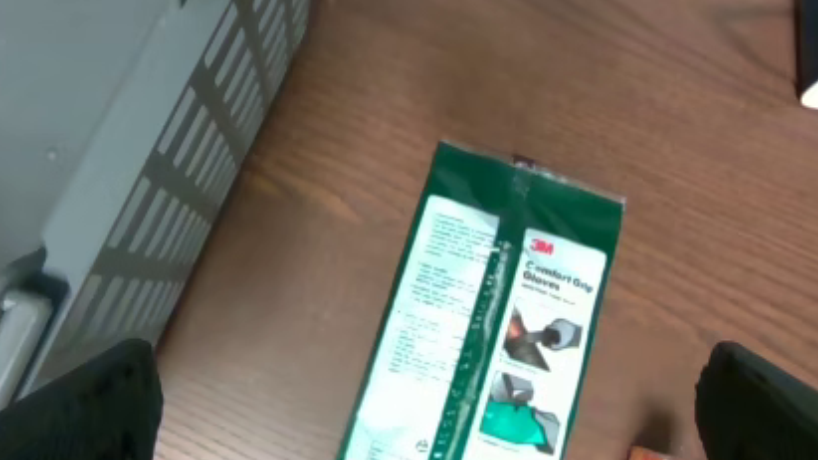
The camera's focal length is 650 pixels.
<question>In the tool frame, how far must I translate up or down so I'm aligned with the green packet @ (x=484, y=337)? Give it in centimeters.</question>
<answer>22 centimeters down</answer>
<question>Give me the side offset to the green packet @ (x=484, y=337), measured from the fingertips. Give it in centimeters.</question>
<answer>4 centimeters right</answer>
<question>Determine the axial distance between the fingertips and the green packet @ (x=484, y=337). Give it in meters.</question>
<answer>0.25 meters</answer>
